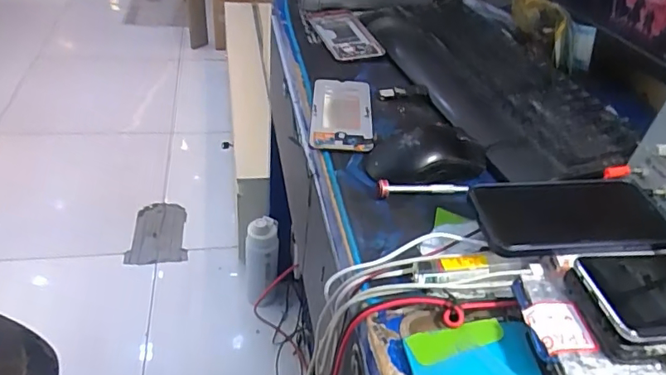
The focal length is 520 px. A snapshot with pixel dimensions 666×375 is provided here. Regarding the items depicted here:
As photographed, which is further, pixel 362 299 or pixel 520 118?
pixel 520 118

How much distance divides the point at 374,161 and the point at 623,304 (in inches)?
10.15

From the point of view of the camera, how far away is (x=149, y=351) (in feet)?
5.193

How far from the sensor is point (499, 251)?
40.4 cm

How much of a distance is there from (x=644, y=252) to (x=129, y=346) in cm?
150.8

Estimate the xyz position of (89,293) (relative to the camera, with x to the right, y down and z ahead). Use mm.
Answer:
(-722, 314, 1533)

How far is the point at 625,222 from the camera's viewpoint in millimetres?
430

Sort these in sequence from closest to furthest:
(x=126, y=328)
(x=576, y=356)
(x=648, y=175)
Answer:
(x=576, y=356) < (x=648, y=175) < (x=126, y=328)

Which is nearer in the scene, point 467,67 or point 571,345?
point 571,345

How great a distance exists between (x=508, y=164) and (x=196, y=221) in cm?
133.8

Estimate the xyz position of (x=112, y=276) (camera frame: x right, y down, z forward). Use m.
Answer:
(-0.649, 0.263, 1.523)

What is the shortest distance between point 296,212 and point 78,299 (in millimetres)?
788

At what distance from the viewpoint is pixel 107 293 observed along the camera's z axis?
5.058 ft

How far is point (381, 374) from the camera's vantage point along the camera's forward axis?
1.195 ft

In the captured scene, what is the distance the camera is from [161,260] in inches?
59.47

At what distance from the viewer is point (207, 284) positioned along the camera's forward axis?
1544 mm

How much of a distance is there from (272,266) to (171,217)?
0.528 meters

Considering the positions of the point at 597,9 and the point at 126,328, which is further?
the point at 126,328

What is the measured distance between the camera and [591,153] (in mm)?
535

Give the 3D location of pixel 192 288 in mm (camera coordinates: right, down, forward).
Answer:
(-420, 302, 1548)

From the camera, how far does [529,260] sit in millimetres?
419

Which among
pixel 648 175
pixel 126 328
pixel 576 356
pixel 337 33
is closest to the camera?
pixel 576 356

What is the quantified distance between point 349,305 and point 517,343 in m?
0.129
